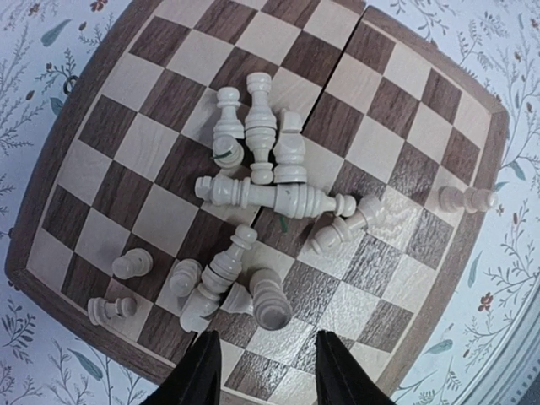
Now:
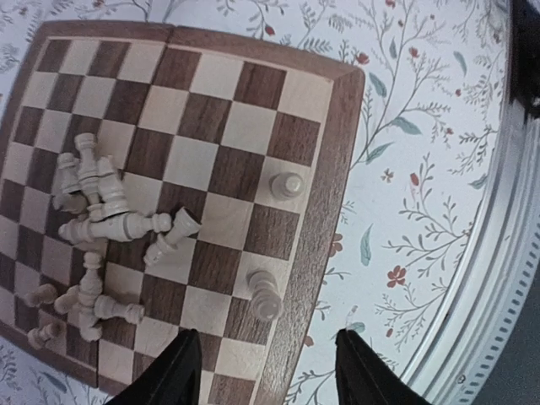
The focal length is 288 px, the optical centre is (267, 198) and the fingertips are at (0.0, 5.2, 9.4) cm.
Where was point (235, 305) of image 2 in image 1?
[379, 309]
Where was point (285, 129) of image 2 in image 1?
[456, 145]
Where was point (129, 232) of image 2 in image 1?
[308, 208]
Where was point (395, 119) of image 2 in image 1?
[512, 162]
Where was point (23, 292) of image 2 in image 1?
[93, 252]
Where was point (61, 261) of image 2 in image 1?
[174, 224]
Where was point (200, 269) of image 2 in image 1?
[360, 265]
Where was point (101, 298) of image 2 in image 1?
[238, 286]
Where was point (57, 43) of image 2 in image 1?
out of view
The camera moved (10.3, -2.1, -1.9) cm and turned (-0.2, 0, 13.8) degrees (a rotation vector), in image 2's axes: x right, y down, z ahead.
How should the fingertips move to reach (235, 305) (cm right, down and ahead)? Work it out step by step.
Match in image 1: (379, 309)
Lens distortion: too large to triangulate
Depth by eye ≈ 17.6 cm
Right of the camera ≈ -2.1 cm
Down from the camera ≈ 6.9 cm
From the fingertips = (right, down, depth) - fingertips = (-2.1, 6.9, 17.6) - (0.0, 5.2, 9.4) = (-2.1, 1.7, 8.2) cm
Between the fingers? no
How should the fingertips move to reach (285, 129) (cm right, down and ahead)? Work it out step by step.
Match in image 1: (456, 145)
Lens distortion: too large to triangulate
Depth by eye ≈ 18.1 cm
Right of the camera = (x - centre x) × depth / focal length = (285 - 267) × 18.1 / 288 = 1.1 cm
Down from the camera = (y - centre y) × depth / focal length = (129 - 198) × 18.1 / 288 = -4.3 cm
From the fingertips = (right, down, depth) - fingertips = (1.1, -4.3, 18.1) - (0.0, 5.2, 9.4) = (1.1, -9.5, 8.7) cm
Between the fingers? no
